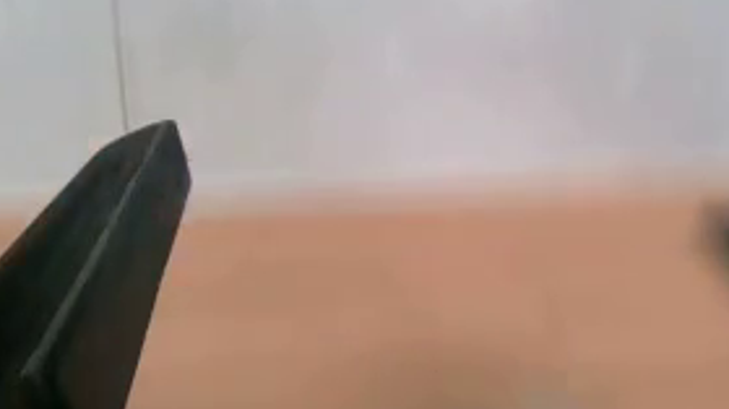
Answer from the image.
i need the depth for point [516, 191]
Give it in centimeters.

81.6 cm

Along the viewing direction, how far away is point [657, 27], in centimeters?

76.5 cm

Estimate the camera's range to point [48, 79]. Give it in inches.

27.2 in

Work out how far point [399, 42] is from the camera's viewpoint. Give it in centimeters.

72.6 cm

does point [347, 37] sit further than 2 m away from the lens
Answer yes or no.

No

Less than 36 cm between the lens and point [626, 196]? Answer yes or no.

No

